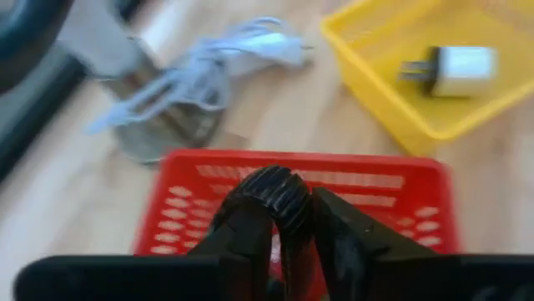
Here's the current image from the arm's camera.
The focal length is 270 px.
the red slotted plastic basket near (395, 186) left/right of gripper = right
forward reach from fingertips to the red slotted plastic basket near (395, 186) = 3cm
